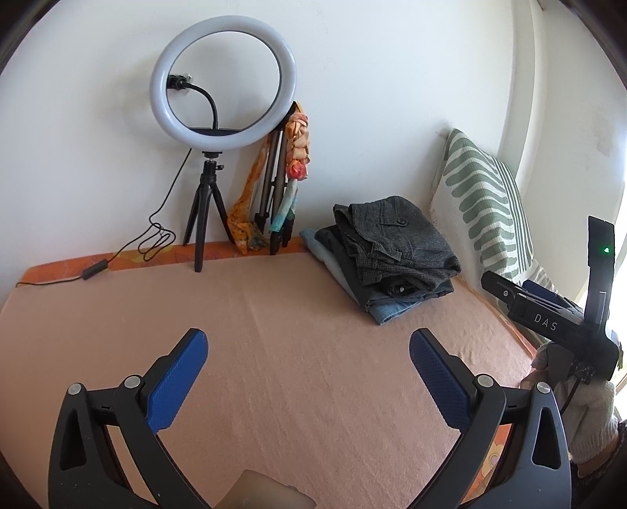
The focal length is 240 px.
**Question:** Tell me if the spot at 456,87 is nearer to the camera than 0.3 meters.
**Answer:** No.

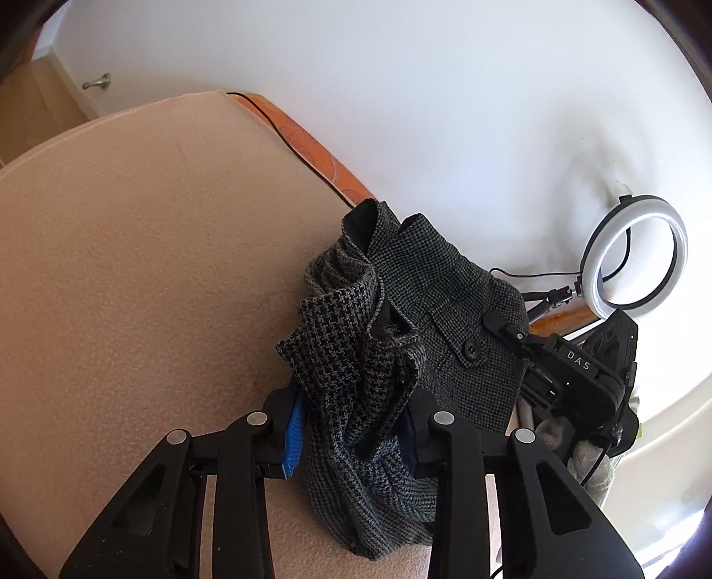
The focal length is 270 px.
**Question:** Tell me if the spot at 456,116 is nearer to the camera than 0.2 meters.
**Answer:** No.

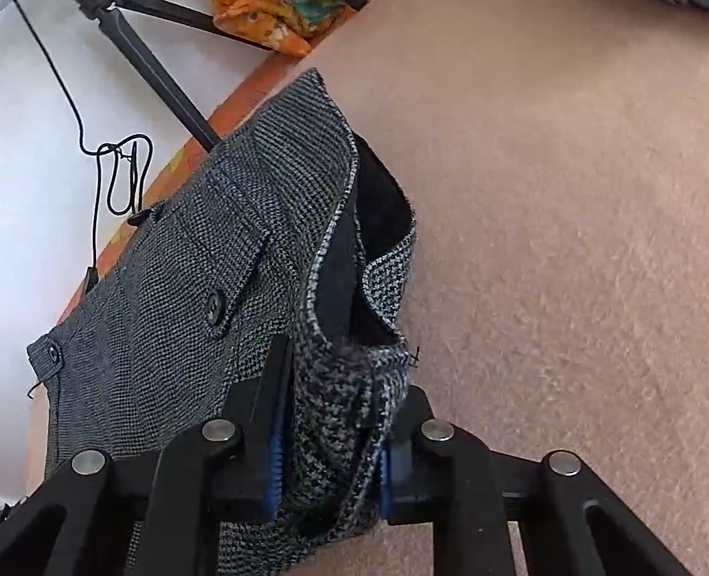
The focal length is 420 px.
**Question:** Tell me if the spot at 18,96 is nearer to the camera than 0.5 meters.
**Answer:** Yes.

